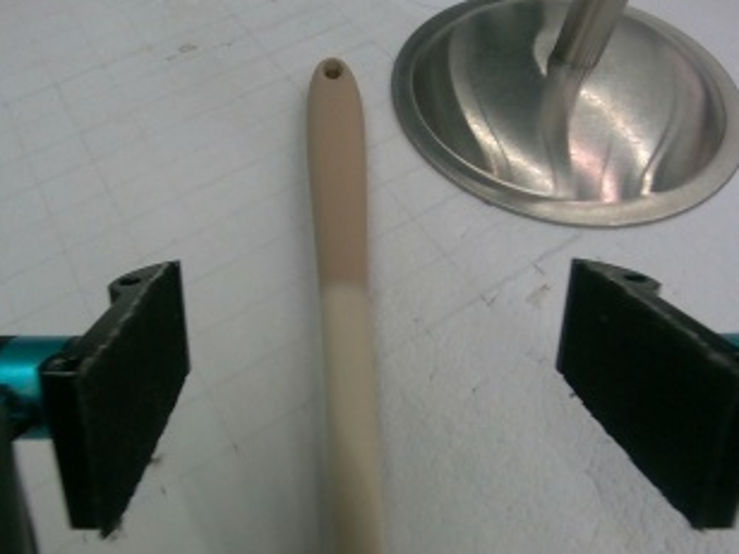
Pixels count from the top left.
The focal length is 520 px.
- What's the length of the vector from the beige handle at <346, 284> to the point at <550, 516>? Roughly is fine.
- 91 mm
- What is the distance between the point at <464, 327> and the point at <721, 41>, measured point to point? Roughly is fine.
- 204 mm
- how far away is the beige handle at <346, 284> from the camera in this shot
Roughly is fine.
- 178 mm
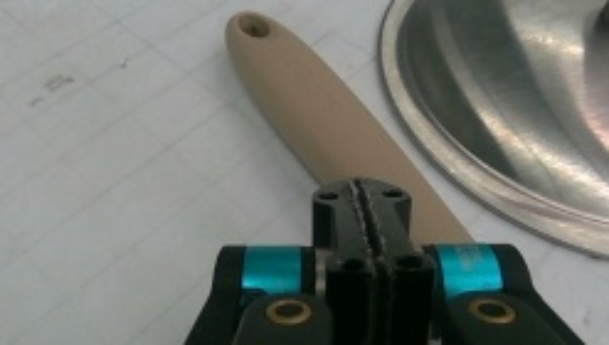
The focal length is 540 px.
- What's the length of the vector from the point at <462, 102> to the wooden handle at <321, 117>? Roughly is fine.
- 48 mm
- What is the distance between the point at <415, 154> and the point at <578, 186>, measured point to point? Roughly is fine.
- 44 mm
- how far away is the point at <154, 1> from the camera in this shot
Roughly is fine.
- 197 mm
